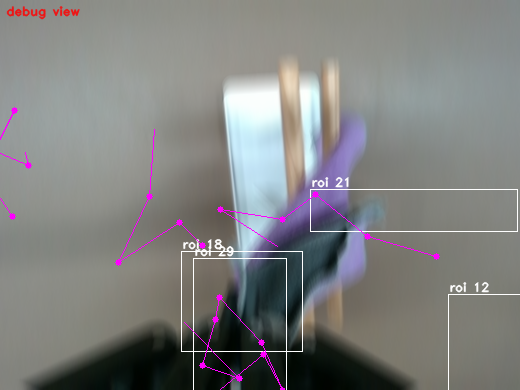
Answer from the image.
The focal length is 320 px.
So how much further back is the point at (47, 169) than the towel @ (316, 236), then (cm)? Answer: by 13.0 cm
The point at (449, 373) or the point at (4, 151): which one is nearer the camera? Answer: The point at (4, 151) sits closer.
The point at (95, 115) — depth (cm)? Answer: It's roughly 31.5 cm from the lens.
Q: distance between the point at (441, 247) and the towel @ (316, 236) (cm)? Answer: Somewhere around 33.8 cm.
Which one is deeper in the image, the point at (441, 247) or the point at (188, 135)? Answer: The point at (441, 247) is the farther one.
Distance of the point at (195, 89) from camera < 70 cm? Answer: yes
